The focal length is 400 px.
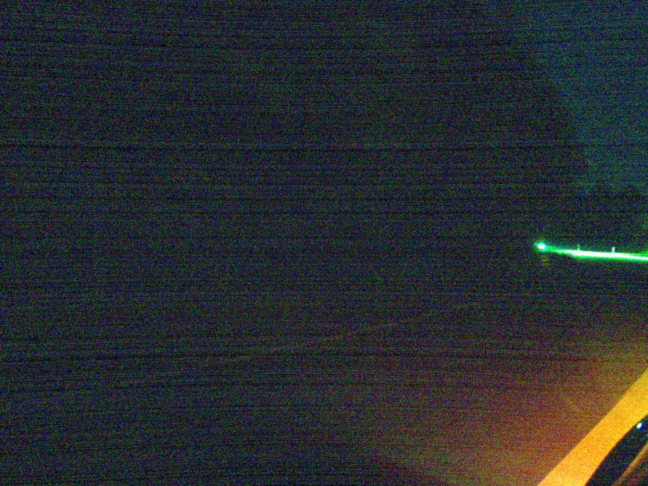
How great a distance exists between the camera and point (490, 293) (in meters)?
12.1

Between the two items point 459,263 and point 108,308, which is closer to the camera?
point 108,308

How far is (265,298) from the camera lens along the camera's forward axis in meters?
8.49

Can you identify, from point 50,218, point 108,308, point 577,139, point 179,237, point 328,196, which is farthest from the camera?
point 577,139

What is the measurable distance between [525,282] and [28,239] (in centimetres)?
1517

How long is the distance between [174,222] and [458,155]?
35.0ft

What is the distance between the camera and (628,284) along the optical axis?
15.1 meters

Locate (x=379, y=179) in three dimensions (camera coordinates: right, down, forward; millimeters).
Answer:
(1840, -2036, 13368)

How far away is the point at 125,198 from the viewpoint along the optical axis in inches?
321

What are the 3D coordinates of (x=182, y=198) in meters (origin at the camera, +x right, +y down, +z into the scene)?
(-3.74, -1.13, 10.47)

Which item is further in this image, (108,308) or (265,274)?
(265,274)

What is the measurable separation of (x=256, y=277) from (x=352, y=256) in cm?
387

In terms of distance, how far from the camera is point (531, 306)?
9603 millimetres

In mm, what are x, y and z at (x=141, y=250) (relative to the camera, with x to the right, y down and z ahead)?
(-3833, 164, 8348)

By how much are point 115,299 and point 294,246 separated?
5.76 m

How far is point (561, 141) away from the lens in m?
27.6

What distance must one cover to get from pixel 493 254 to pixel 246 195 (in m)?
14.4

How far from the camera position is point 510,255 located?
2381 centimetres

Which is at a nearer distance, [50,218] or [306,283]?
[50,218]

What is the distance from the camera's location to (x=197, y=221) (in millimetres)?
9667

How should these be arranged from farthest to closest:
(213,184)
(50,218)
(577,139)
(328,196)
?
(577,139)
(328,196)
(213,184)
(50,218)

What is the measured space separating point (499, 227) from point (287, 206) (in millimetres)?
15693

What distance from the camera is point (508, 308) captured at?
9121 mm
